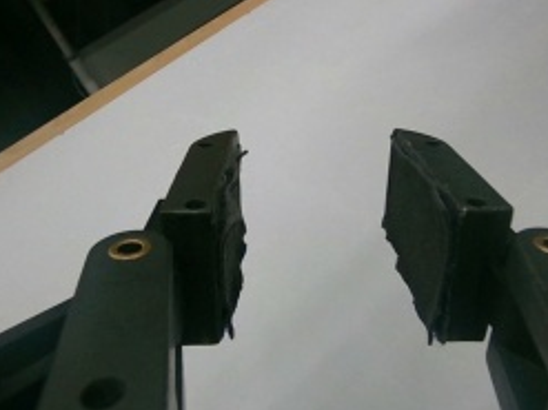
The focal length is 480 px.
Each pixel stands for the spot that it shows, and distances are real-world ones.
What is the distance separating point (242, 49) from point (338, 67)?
109 mm

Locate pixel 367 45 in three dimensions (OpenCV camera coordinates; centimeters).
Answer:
(6.3, -10.9, 32.2)

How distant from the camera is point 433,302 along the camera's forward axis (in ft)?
0.291

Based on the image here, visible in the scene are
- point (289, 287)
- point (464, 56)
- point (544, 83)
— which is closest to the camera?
point (289, 287)

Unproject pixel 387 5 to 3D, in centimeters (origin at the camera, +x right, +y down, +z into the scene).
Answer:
(8.7, -15.3, 36.1)

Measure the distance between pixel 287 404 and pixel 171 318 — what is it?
0.106 m

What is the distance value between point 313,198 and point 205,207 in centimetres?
14.7

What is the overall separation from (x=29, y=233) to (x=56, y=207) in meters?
0.023

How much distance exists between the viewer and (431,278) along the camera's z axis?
89 millimetres

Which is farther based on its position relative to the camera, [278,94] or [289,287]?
[278,94]

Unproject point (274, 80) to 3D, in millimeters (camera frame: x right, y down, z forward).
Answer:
(0, -86, 331)

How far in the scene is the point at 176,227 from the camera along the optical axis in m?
0.082

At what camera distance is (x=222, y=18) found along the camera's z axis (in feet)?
1.711

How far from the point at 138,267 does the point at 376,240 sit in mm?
137

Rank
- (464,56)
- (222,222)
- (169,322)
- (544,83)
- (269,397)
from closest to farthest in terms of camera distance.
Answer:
1. (169,322)
2. (222,222)
3. (269,397)
4. (544,83)
5. (464,56)

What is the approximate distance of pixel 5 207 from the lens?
328 mm

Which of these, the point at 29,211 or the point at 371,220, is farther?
the point at 29,211

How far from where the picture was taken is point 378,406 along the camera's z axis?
147mm

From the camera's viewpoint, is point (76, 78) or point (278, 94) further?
point (76, 78)

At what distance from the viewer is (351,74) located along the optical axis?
0.300 m

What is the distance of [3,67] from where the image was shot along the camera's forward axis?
58.45 inches

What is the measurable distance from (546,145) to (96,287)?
0.197 metres

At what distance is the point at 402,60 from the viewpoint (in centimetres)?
29.1
